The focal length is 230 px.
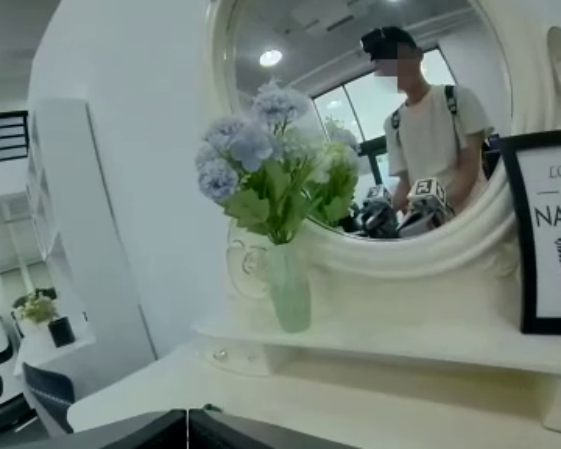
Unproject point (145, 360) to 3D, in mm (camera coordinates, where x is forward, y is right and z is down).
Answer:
(822, -588, 608)

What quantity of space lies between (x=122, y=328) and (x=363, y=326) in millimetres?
951

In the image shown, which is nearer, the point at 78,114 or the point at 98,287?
the point at 98,287

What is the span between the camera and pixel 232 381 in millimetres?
347

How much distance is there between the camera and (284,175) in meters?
0.28

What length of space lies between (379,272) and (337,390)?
17.9cm

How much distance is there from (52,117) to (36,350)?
1.11 m

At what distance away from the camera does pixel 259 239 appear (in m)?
0.47

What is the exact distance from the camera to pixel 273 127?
10.47 inches

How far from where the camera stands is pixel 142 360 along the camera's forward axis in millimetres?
811

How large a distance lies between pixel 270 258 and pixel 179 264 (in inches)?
17.98

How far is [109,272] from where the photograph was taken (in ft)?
2.63

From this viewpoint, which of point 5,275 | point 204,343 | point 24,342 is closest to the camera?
point 204,343

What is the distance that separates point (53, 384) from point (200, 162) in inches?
33.03

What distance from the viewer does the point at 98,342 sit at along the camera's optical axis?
2.219ft

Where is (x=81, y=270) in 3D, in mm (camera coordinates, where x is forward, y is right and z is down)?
(704, -772, 142)

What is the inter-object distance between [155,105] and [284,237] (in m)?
0.59

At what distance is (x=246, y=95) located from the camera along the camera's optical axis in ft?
1.60

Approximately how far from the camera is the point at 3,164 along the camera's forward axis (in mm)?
1595

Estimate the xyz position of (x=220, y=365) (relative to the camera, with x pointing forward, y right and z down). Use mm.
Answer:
(389, -102, 268)

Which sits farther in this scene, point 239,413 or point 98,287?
point 98,287

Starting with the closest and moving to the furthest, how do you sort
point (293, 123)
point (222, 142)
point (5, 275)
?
point (222, 142) < point (293, 123) < point (5, 275)

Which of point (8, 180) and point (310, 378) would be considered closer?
point (310, 378)
